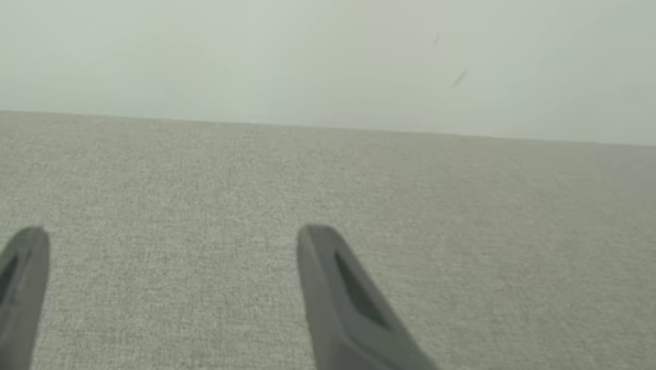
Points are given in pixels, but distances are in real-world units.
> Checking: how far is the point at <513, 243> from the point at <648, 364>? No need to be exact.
Roughly 0.09 metres
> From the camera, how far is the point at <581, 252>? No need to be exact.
Roughly 0.36 metres
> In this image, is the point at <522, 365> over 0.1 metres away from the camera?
Yes
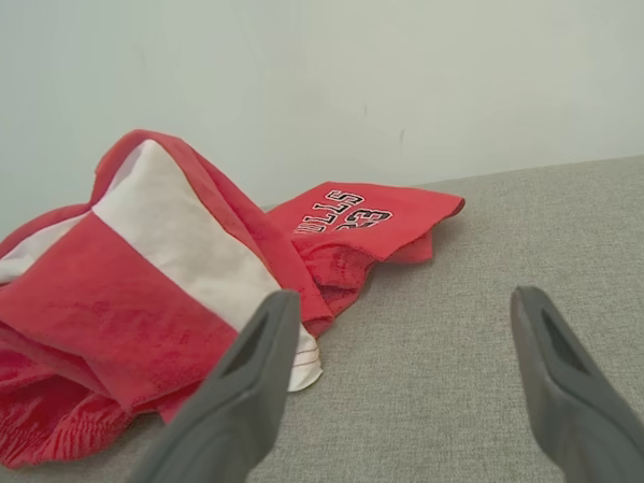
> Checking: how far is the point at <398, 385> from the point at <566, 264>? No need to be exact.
Roughly 0.12 metres
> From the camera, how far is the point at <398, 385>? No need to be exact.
Roughly 0.23 metres
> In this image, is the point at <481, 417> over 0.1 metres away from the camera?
Yes
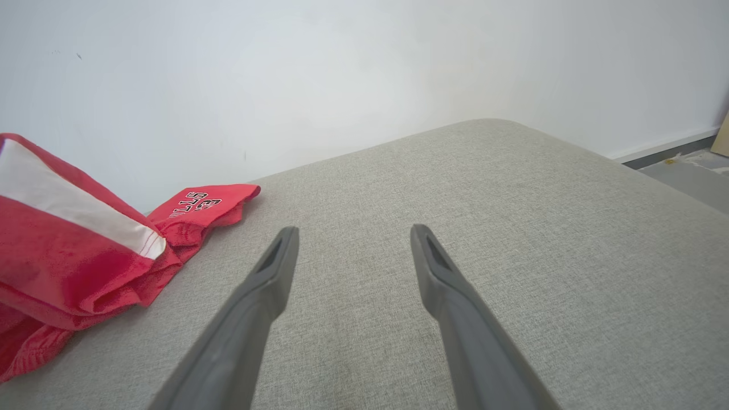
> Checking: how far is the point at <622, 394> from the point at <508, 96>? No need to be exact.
Roughly 0.64 metres
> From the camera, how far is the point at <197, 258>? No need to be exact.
Roughly 0.28 metres
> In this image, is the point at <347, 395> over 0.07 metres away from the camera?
Yes
